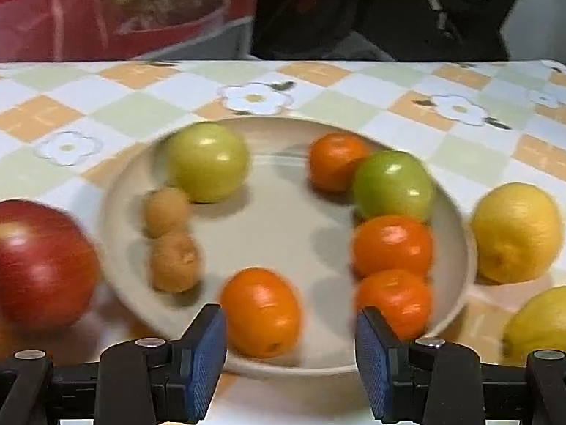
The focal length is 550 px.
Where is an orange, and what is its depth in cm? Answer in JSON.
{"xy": [402, 297], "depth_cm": 24.0}
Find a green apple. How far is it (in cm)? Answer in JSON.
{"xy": [207, 158], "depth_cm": 30.0}
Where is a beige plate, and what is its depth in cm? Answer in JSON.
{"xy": [276, 224], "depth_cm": 31.5}
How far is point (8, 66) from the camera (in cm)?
45.9
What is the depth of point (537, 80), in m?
0.570
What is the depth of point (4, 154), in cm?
34.0
